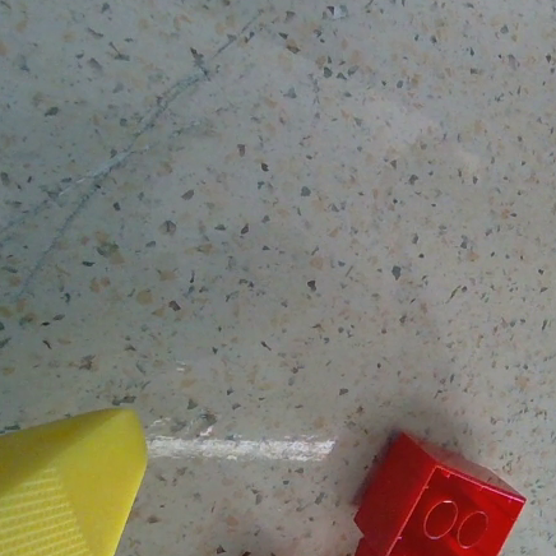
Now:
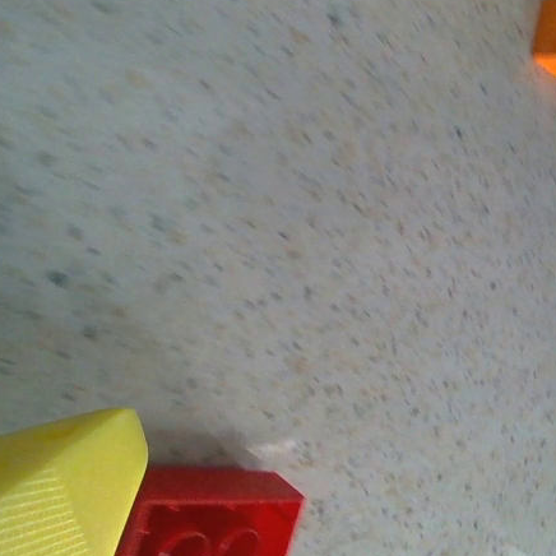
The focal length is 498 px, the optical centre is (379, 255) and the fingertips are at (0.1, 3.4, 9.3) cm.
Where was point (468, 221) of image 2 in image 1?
out of view
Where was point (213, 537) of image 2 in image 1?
[460, 508]
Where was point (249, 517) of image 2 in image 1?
[482, 500]
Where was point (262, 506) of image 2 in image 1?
[493, 495]
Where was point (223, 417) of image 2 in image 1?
[463, 412]
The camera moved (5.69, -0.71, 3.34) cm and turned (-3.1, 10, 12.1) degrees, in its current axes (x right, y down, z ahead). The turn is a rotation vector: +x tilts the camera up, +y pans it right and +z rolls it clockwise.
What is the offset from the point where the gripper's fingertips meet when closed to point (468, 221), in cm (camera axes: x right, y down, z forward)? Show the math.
Same point in image 1: out of view, so can't triangulate
Estimated depth: about 22.1 cm
Right of the camera = (x - centre x) * depth / focal length = (468 - 379) * 22.1 / 498 = 3.9 cm
Down from the camera = (y - centre y) * depth / focal length = (221 - 255) * 22.1 / 498 = -1.5 cm
From the fingertips = (right, down, depth) - fingertips = (3.9, -1.5, 22.1) - (0.1, 3.4, 9.3) = (3.8, -4.9, 12.8) cm
Is that point where the fingertips would close? no
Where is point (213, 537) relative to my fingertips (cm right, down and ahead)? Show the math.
Same point in image 1: (460, 508)
Lens distortion: small
Without the rotation = (460, 508) rotated by (3.1, -10, -12.1) degrees = (418, 458)
Parallax in x = 418 - 213 = 205 px
Pixels from centre = 418 - 379 = 39 px
Depth = (focal length * move right - pixels from centre * move ahead) / parallax = (498 * 5.69 - 39 * 3.34) / 205 = (2833.62 - 130.26) / 205 = 2703.36 / 205 = 13.2 cm
Right of the camera: about -4.5 cm
Down from the camera: about 7.6 cm
From the fingertips = (right, down, depth) - fingertips = (-4.5, 7.6, 13.2) - (0.1, 3.4, 9.3) = (-4.6, 4.2, 3.9) cm
Is that point where the fingertips would close? no
